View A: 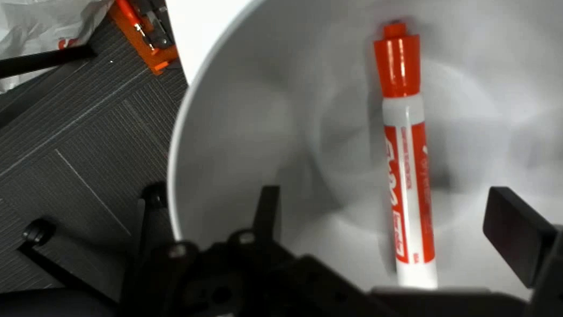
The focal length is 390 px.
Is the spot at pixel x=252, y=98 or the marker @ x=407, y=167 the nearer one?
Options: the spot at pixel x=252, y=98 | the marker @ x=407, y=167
the spot at pixel x=252, y=98

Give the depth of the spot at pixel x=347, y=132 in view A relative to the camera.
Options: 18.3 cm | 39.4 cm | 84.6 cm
18.3 cm

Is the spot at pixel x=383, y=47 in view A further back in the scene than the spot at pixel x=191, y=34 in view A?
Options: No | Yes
No

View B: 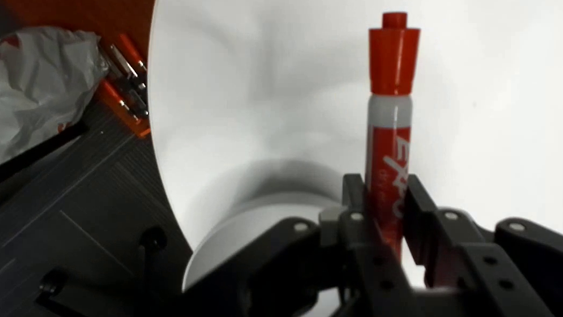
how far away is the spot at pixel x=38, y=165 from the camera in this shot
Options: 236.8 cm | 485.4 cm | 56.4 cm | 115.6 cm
115.6 cm

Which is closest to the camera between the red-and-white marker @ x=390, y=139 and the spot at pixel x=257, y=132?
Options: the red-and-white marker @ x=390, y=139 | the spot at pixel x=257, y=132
the red-and-white marker @ x=390, y=139

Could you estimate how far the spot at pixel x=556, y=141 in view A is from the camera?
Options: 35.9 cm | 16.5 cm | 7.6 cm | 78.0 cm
16.5 cm

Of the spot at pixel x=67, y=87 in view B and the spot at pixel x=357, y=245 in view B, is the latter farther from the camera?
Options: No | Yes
No

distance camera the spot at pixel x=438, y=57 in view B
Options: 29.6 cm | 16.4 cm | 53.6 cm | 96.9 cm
29.6 cm

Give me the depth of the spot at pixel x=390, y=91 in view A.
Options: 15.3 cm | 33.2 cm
15.3 cm

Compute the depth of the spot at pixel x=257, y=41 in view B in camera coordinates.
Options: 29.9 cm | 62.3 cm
29.9 cm

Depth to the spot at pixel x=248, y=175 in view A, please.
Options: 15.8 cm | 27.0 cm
15.8 cm

